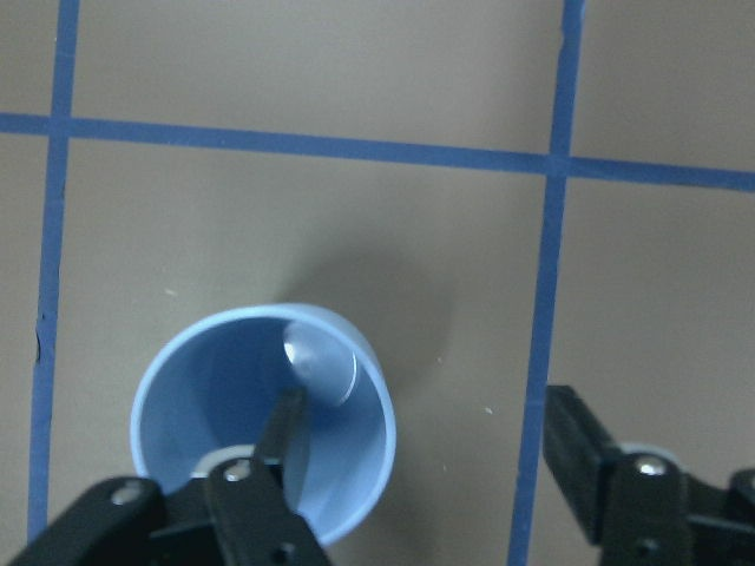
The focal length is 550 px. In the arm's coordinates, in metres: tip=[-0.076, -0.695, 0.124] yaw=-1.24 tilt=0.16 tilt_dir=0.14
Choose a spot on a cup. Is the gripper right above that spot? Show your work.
Cup: at (210, 388)
Where the gripper would land: (409, 353)
Gap right in the image ~ -0.077 m
Gap up in the image ~ -0.003 m
Image right, in the arm's axes = (cos(yaw), sin(yaw)) = (cos(-1.24), sin(-1.24)) = (0.325, -0.946)
Image up, in the arm's axes = (-sin(yaw), cos(yaw)) = (0.946, 0.325)
Move = gap right * image right + gap up * image up = -0.077 * (0.325, -0.946) + (-0.003) * (0.946, 0.325) = (-0.028, 0.072) m
Goal = tip + move = (-0.076, -0.695) + (-0.028, 0.072) = (-0.104, -0.623) m
Length of the move = sqrt((-0.028)**2 + 0.072**2) = 0.077 m
Lined up (within 0.02 m)? 0.077 >= 0.02, so no
